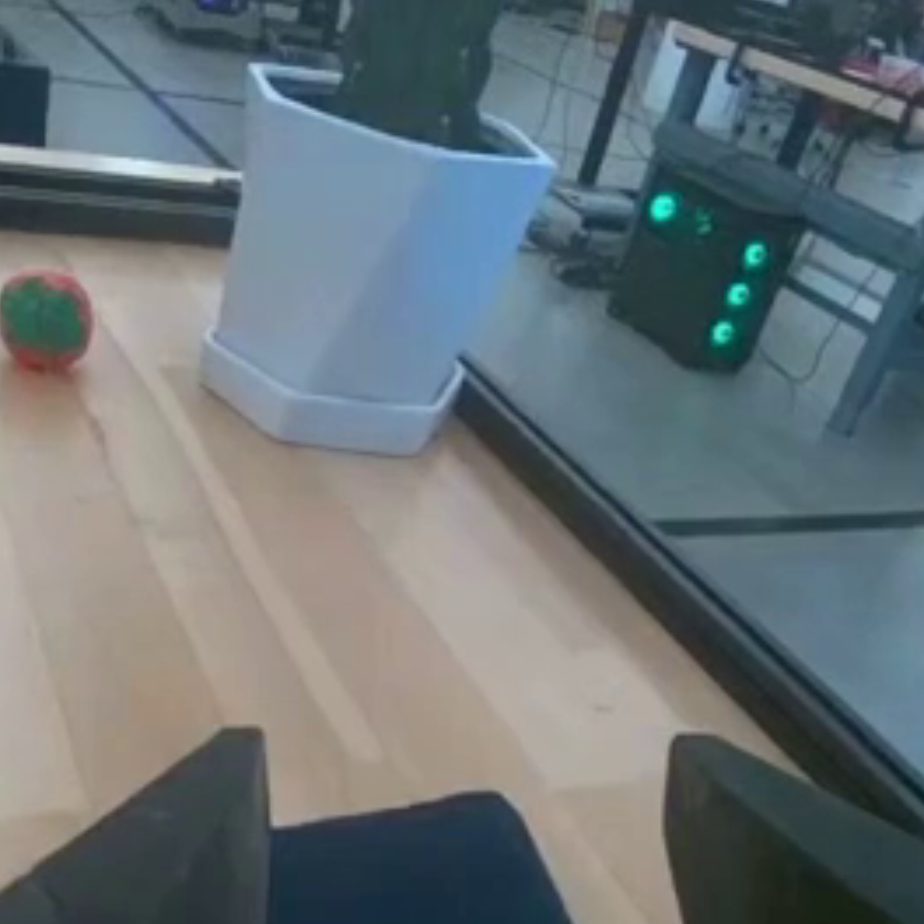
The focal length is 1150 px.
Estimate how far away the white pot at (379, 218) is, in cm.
49.7
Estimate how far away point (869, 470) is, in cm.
290.8
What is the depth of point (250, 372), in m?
0.526
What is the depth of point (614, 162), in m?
3.799
